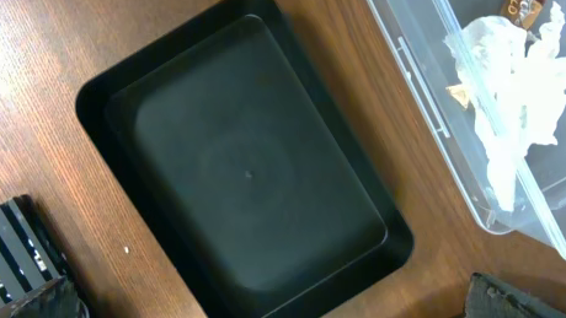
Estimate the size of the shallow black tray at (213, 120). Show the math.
Real size ~ 28.1 cm
Opposite edges: (162, 37), (331, 309)
Size in the image = sqrt((331 - 162)**2 + (309 - 37)**2) = 320 px
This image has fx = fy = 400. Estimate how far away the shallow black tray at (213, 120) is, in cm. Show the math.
Distance from the camera = focal length * real size / size in the image = 400 * 28.1 / 320 = 35.1 cm
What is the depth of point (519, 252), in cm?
39.4
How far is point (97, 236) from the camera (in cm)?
36.5
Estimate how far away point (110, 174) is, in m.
0.363
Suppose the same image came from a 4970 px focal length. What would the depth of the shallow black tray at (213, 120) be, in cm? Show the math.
Distance from the camera = focal length * real size / size in the image = 4970 * 28.1 / 320 = 436.4 cm
